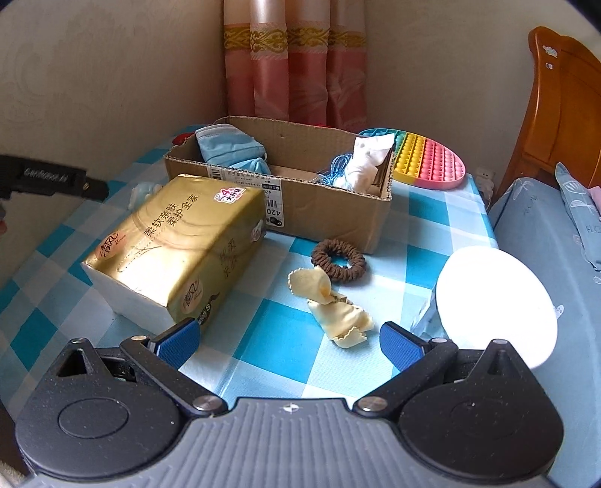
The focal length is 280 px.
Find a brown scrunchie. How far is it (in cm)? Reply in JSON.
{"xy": [328, 248], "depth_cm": 24.7}
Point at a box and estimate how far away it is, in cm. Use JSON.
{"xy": [301, 207], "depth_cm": 24.6}
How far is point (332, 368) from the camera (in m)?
0.184
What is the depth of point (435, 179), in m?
0.360
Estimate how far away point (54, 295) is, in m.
0.214
